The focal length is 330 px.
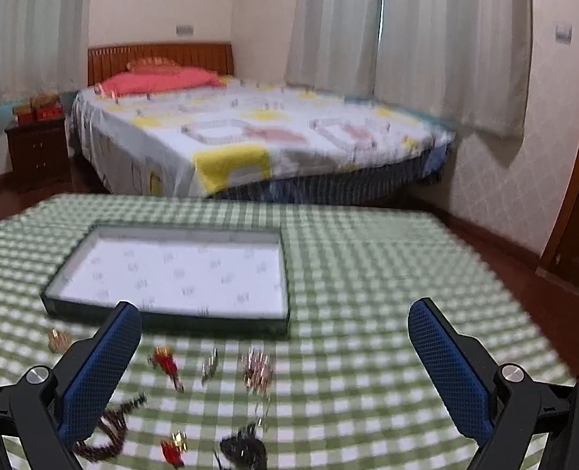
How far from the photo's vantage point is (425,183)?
1.809m

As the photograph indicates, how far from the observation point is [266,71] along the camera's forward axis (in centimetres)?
256.8

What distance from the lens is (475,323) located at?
0.412 metres

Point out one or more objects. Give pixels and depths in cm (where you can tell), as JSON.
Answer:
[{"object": "dark nightstand", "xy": [39, 154], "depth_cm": 174.9}, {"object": "shallow dark tray", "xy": [168, 320], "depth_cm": 36.3}, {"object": "beaded bracelet", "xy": [114, 435]}, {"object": "bed", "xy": [259, 138], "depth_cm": 93.4}]

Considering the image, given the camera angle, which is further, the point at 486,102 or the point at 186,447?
the point at 486,102

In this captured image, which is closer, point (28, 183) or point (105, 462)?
point (105, 462)

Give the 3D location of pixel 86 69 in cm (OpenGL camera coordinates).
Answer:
(-153.5, 124.0, -191.8)

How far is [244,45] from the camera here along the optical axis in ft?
8.729

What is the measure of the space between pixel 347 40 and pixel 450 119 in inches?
32.83

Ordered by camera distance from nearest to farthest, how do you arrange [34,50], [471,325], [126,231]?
[471,325]
[126,231]
[34,50]

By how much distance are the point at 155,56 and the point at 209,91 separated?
0.842m

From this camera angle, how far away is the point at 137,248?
0.516m

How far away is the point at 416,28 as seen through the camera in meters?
1.441

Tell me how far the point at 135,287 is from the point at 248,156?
0.490 metres

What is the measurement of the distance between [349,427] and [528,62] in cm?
174.2

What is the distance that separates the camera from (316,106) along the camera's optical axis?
1.623 m

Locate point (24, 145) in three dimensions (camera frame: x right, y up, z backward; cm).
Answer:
(-180.0, 57.9, -164.2)

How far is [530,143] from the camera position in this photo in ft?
4.223
